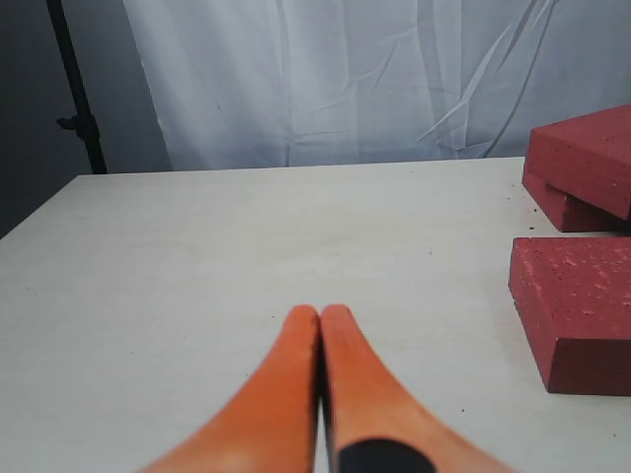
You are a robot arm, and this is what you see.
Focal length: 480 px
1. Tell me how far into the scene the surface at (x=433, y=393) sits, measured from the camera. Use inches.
13.1 in
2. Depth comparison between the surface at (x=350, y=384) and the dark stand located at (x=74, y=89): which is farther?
the dark stand located at (x=74, y=89)
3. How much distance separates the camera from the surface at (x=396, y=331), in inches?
15.2 in
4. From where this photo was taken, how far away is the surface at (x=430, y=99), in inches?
25.7 in
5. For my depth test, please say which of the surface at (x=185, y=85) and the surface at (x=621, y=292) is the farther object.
the surface at (x=185, y=85)
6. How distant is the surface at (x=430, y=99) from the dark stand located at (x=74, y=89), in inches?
19.7 in
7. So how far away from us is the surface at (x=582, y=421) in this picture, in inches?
12.0 in
